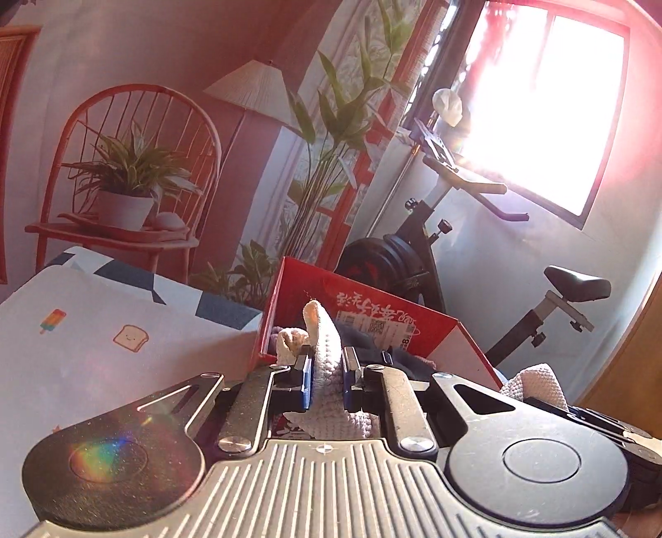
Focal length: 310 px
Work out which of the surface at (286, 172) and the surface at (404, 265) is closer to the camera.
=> the surface at (286, 172)
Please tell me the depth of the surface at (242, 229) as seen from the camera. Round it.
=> approximately 0.82 m
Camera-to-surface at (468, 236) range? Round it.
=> approximately 1.27 m
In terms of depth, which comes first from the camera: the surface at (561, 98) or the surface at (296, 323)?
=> the surface at (296, 323)
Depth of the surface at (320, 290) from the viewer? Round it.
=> approximately 0.45 m
